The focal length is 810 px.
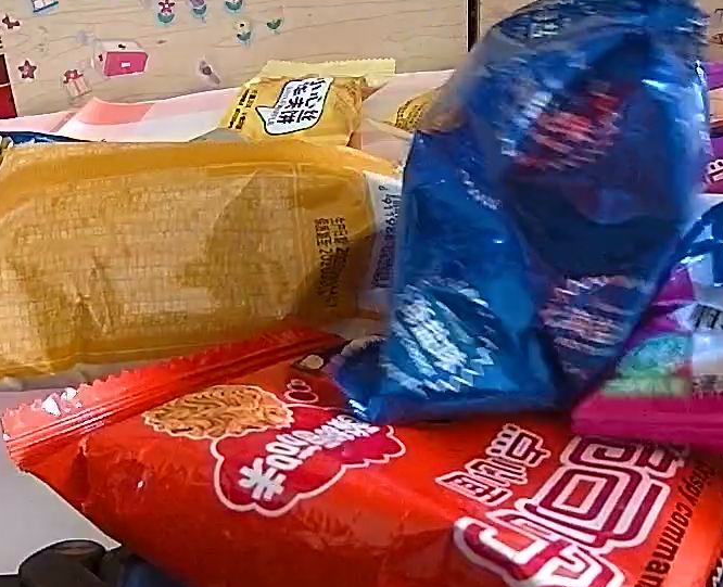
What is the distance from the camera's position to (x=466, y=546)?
0.288ft

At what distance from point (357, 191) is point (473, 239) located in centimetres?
5.4

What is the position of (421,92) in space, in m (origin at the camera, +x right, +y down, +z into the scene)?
(0.028, -0.098, 0.387)

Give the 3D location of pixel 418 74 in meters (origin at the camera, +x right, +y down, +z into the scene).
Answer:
(0.028, -0.115, 0.413)

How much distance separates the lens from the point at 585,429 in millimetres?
108

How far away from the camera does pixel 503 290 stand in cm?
11.5

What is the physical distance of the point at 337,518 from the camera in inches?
3.75

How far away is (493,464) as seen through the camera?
0.338 feet

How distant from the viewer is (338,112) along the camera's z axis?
342 millimetres

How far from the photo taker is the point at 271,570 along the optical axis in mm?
98

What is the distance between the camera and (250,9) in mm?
409

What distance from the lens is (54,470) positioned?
11.0 centimetres

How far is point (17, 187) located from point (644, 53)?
0.458ft

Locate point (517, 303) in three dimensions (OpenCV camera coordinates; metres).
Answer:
(0.022, 0.001, 0.114)

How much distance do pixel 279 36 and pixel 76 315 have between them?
0.289m
